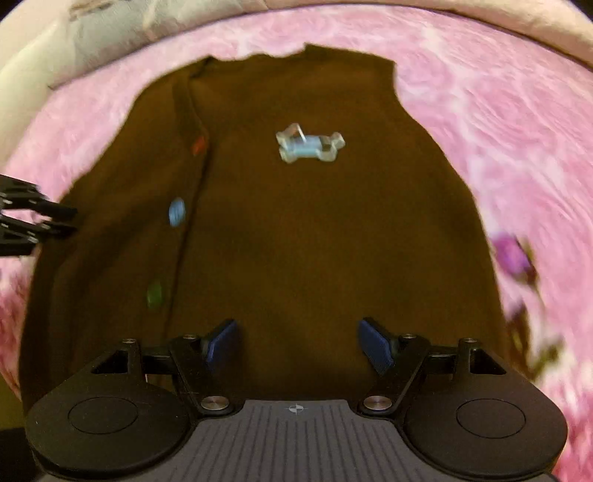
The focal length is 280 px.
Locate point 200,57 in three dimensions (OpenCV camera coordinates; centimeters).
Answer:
(-14.5, -29.2, 30.0)

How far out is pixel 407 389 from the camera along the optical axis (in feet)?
0.202

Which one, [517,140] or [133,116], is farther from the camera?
[133,116]

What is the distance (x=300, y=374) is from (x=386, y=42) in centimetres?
36.9

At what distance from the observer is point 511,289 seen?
141 mm

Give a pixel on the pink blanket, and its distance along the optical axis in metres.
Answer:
[500, 129], 0.185 metres

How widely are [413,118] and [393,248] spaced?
124 millimetres

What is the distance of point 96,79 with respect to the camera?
38.9 cm

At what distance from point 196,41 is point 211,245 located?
0.413 m

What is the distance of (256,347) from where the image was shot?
0.139m

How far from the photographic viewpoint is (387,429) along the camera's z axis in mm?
47

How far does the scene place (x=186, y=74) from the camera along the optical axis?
26.5 cm

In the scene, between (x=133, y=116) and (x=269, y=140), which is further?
(x=133, y=116)

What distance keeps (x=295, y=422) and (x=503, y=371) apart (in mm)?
64

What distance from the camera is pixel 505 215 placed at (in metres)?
0.158

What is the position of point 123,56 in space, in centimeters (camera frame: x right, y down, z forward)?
(-40.8, -46.6, 40.2)

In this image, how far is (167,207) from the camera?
0.194 meters

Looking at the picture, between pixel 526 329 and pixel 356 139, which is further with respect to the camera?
pixel 356 139
